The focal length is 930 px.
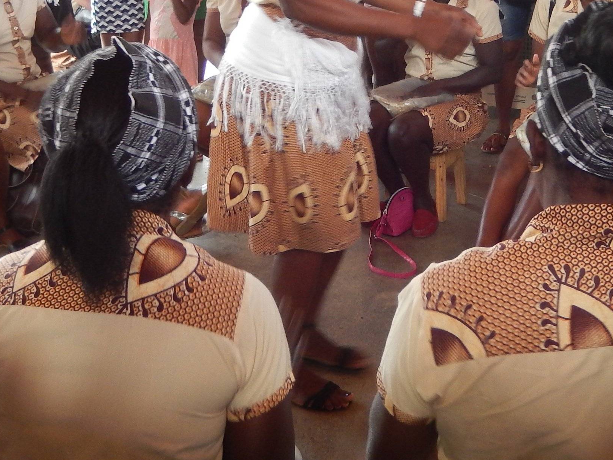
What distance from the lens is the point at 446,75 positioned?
378 cm

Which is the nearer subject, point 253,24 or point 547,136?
point 547,136

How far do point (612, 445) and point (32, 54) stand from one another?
3.04 meters

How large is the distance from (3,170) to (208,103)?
0.80 m

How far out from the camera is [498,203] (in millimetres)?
2860

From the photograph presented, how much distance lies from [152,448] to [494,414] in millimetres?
441

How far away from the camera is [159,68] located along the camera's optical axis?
4.60ft

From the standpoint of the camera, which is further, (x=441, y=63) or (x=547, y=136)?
(x=441, y=63)

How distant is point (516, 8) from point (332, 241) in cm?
249

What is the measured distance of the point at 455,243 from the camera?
3.67 meters

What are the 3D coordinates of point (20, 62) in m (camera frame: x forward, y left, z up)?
(3.57, 1.09, 0.64)

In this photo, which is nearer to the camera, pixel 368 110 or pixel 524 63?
pixel 368 110

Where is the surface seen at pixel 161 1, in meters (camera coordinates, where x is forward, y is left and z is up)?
(4.75, 0.75, 1.18)

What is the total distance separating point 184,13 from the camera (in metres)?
4.70

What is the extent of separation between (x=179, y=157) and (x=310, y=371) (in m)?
1.41

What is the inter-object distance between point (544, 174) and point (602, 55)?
0.69ft

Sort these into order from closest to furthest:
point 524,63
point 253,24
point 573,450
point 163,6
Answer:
point 573,450
point 253,24
point 524,63
point 163,6

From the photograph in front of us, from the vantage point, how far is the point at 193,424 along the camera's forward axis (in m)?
1.26

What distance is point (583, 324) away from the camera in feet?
3.70

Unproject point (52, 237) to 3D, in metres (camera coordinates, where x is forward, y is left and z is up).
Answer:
(1.23, 0.32, -0.01)

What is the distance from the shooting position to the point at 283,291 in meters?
2.47

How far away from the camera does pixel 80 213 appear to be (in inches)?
47.3

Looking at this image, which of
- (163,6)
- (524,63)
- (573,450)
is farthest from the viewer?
(163,6)
